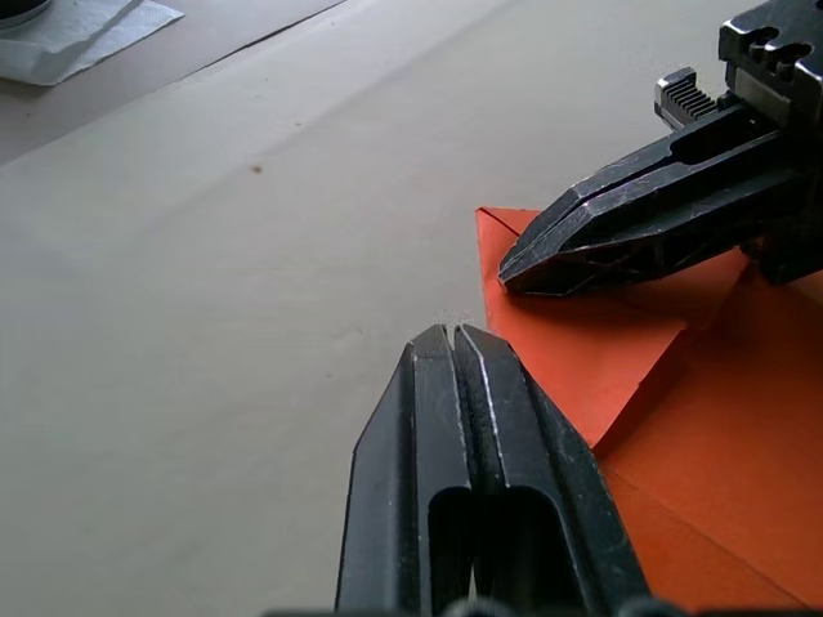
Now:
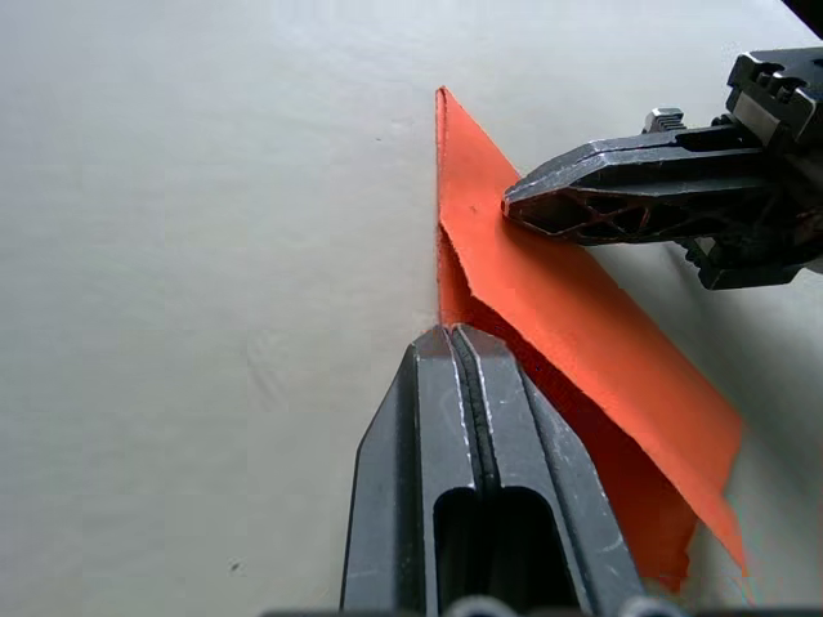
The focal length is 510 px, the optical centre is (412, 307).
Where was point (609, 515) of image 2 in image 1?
on the gripper
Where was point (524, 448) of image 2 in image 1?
on the gripper
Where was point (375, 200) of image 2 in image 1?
hidden
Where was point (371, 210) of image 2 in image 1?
hidden
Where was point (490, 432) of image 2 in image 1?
on the gripper
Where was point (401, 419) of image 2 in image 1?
on the gripper
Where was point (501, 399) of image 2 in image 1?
on the gripper
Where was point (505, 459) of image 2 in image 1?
on the gripper
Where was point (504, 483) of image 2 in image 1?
on the gripper
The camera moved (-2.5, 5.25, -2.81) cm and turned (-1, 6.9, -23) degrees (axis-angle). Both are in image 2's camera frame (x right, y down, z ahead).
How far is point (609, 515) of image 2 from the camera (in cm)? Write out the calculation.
In image 1: it moves with the camera, so can't triangulate
Depth by eye ≈ 5.9 cm
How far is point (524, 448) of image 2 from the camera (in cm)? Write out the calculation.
In image 1: it moves with the camera, so can't triangulate
Depth by eye ≈ 6.3 cm
